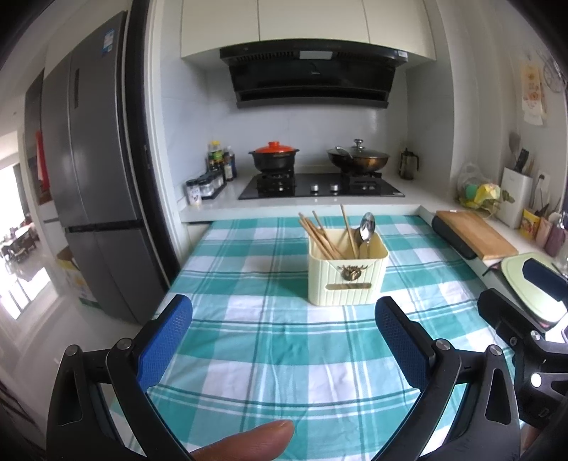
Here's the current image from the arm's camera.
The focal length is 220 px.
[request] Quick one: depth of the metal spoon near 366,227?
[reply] 47.3 centimeters
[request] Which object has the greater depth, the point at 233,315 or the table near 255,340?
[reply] the point at 233,315
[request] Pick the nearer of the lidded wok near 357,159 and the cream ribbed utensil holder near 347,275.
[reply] the cream ribbed utensil holder
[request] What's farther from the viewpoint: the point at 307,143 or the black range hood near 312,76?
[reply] the point at 307,143
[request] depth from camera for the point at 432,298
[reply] 42.7 centimeters
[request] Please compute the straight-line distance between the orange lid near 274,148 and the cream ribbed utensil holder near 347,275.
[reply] 78.9 centimeters
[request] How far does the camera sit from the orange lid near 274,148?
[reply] 100.1 centimeters
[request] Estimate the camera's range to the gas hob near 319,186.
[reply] 102.5 centimeters
